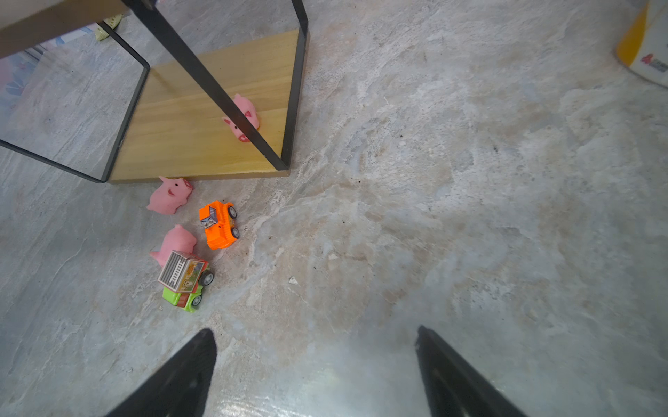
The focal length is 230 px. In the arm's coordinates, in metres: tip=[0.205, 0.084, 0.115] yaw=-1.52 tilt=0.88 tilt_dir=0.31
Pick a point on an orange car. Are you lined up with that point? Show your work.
Orange car: at (219, 224)
Going straight down, the gripper lands at: (353, 323)
Error right in the picture ≈ -0.125 m
Error up in the picture ≈ 0.084 m
Picture right, in the arm's axes = (cos(yaw), sin(yaw)) = (cos(-1.52), sin(-1.52)) = (0.051, -0.999)
Picture up, in the arm's axes = (-sin(yaw), cos(yaw)) = (0.999, 0.051)
Move = error right × picture right + error up × picture up = -0.125 × (0.051, -0.999) + 0.084 × (0.999, 0.051) = (0.078, 0.129) m
Target = tip + move = (0.205, 0.084) + (0.078, 0.129) = (0.283, 0.213) m
Distance to move = √(0.078² + 0.129²) = 0.151 m
Lined up (within 0.02 m)? 0.151 ≥ 0.02, so no
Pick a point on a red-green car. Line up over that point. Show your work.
Red-green car: at (183, 277)
Going straight down, the gripper lands at: (353, 323)
Error right in the picture ≈ -0.146 m
Error up in the picture ≈ 0.035 m
Picture right, in the arm's axes = (cos(yaw), sin(yaw)) = (cos(-1.52), sin(-1.52)) = (0.051, -0.999)
Picture up, in the arm's axes = (-sin(yaw), cos(yaw)) = (0.999, 0.051)
Move = error right × picture right + error up × picture up = -0.146 × (0.051, -0.999) + 0.035 × (0.999, 0.051) = (0.028, 0.148) m
Target = tip + move = (0.205, 0.084) + (0.028, 0.148) = (0.233, 0.232) m
Distance to move = √(0.028² + 0.148²) = 0.151 m
Already lined up (within 0.02 m)? 0.151 ≥ 0.02, so no
